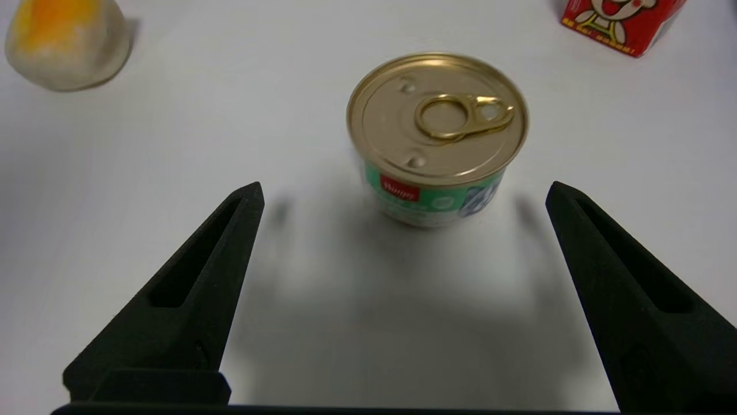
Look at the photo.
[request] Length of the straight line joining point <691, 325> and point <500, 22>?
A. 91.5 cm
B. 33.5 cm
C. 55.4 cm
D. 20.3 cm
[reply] D.
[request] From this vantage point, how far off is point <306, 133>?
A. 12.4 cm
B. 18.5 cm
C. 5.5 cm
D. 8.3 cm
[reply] B.
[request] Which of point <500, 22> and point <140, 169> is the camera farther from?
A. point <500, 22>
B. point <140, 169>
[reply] A.
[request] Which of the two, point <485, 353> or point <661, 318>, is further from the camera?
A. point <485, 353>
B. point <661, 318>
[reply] A.
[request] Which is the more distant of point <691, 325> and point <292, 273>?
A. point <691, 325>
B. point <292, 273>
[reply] B.
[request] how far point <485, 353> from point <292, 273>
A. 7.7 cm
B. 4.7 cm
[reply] A.
